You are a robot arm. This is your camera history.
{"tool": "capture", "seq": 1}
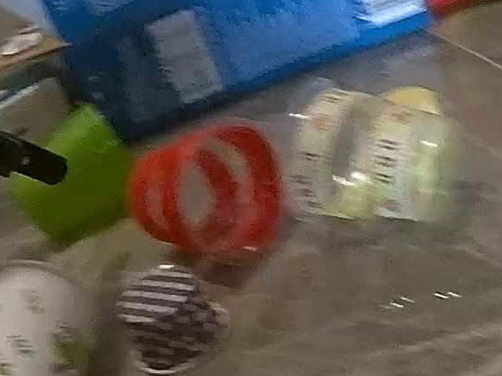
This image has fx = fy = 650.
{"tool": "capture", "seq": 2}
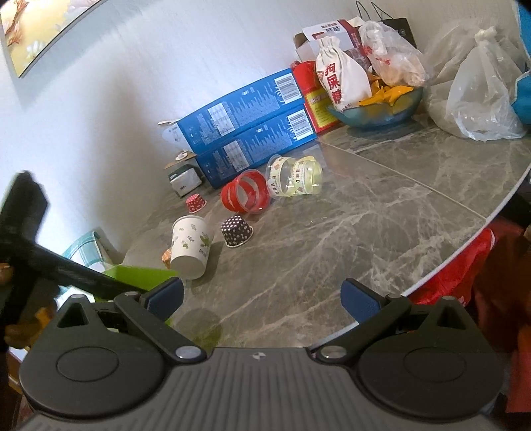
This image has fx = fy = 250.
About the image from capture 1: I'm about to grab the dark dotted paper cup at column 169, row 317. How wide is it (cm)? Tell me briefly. 4.6 cm
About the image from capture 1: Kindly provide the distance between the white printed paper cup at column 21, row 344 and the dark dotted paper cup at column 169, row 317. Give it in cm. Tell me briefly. 6.9 cm
